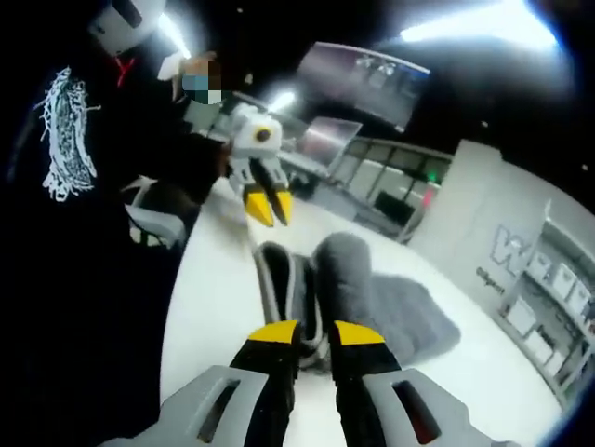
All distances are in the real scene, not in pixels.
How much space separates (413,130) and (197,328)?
4.68 m

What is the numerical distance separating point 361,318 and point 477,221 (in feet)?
9.26

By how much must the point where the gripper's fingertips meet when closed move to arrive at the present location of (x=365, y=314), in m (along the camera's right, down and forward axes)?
(0.033, 0.009, 0.016)

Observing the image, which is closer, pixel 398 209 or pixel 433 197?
pixel 433 197

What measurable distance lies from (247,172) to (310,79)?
0.80m

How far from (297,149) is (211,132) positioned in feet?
9.74

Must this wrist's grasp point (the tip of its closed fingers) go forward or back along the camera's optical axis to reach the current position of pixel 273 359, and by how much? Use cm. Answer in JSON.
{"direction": "back", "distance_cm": 5.8}

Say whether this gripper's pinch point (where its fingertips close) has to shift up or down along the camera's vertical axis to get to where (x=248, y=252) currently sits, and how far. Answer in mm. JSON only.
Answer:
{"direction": "up", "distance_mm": 31}

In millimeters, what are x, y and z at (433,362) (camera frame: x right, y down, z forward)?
(172, 180, 190)

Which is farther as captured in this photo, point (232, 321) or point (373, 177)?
point (373, 177)

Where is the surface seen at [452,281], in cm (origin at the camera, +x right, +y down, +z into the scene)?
(190.0, 64.0, 208.2)

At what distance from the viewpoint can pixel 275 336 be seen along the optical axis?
0.09m

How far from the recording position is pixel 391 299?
24.5 centimetres

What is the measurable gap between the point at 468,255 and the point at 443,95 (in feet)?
7.59

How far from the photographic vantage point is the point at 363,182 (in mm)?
4676

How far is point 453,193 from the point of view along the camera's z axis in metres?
2.22

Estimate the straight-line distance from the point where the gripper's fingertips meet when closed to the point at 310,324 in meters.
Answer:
0.04

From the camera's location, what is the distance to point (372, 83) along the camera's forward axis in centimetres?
61.1

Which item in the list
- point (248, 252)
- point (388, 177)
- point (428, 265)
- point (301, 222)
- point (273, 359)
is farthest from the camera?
point (388, 177)

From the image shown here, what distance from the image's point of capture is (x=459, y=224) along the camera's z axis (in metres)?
2.10

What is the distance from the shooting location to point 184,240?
354mm

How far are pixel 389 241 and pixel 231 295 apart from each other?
0.91 meters

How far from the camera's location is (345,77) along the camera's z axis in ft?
2.15

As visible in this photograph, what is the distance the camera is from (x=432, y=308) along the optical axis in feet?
0.95

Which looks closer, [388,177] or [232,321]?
[232,321]

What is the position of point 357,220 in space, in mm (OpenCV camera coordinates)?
(582, -165, 2373)

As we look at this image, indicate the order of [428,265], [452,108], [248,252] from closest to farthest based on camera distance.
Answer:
[248,252], [428,265], [452,108]
